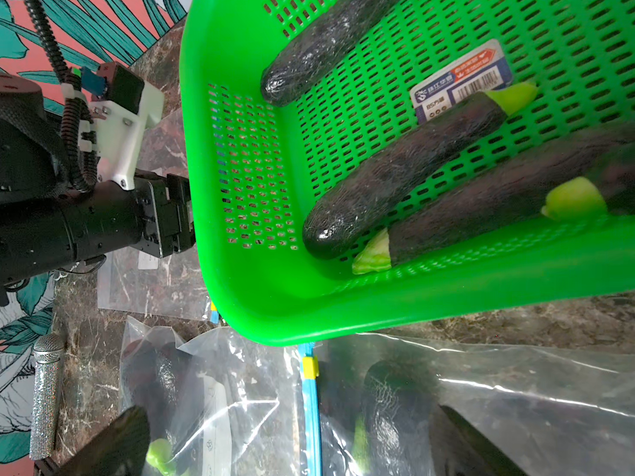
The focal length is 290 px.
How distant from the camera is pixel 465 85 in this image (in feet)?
0.70

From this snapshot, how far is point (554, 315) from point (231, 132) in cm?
24.3

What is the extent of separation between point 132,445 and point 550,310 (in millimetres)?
213

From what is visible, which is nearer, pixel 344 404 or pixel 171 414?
pixel 344 404

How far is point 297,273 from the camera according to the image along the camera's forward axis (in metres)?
0.22

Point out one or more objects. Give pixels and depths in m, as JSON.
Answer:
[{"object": "green basket", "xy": [234, 166], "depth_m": 0.226}]

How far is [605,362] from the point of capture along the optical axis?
16.7 centimetres

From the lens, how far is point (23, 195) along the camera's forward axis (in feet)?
0.47

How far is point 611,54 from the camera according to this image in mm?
179

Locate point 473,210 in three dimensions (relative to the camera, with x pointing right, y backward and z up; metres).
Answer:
(0.085, -0.173, 0.013)

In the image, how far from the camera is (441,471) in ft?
0.29

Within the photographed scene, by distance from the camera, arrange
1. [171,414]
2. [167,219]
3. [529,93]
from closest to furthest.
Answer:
1. [529,93]
2. [167,219]
3. [171,414]

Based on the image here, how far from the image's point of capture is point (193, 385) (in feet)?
1.07

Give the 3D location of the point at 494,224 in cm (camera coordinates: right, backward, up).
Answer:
(9.3, -16.9, 0.6)

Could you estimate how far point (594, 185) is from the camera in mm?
128

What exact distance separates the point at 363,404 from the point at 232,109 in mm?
245

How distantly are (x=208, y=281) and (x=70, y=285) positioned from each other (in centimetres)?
57.9

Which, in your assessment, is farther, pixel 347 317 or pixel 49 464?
pixel 49 464
